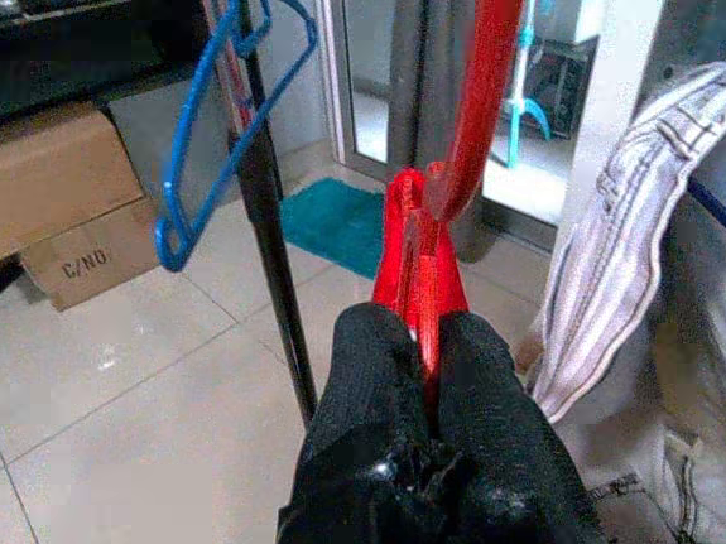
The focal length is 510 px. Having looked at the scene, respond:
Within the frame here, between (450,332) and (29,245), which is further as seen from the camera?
(29,245)

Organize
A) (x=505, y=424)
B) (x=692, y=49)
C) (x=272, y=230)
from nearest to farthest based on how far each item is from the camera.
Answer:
(x=505, y=424), (x=272, y=230), (x=692, y=49)

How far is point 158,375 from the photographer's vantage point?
44.49 inches

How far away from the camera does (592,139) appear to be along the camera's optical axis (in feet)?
2.212

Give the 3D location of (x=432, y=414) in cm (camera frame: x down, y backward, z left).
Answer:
(2.1, -7.4, -1.0)

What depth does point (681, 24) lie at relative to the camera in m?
0.563

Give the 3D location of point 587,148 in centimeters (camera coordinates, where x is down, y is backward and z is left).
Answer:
(-17.1, -68.7, -31.0)

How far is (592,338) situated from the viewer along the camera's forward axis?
229 mm

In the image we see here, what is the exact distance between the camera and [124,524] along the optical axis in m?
0.883

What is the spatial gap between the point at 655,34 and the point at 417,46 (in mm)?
572

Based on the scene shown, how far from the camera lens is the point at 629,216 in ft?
0.704

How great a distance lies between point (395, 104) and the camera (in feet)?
3.799

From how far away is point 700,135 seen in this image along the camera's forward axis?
193mm

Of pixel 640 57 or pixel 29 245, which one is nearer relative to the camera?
pixel 640 57

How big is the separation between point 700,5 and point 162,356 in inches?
45.21

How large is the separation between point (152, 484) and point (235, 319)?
422 mm

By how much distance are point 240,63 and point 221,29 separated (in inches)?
2.93

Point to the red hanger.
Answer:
[479, 99]
